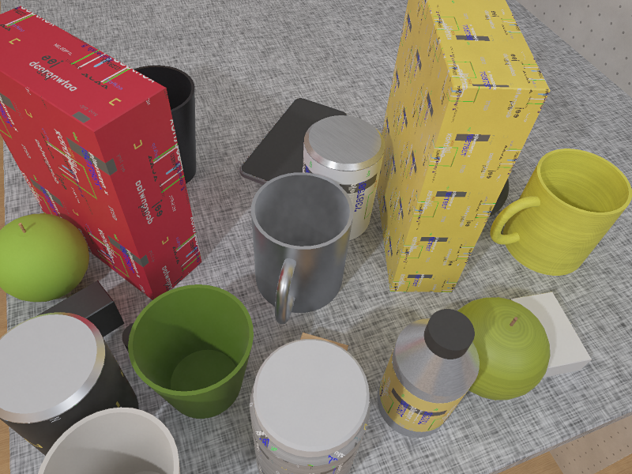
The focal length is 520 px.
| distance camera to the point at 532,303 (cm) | 47.1 |
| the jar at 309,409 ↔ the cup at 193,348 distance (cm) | 17.8 |
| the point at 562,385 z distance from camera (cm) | 44.8 |
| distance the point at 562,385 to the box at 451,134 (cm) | 25.4 |
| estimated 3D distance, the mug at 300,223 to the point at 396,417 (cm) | 20.1 |
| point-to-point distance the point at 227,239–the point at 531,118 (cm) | 31.0 |
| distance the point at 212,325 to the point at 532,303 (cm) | 28.7 |
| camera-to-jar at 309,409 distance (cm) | 29.3 |
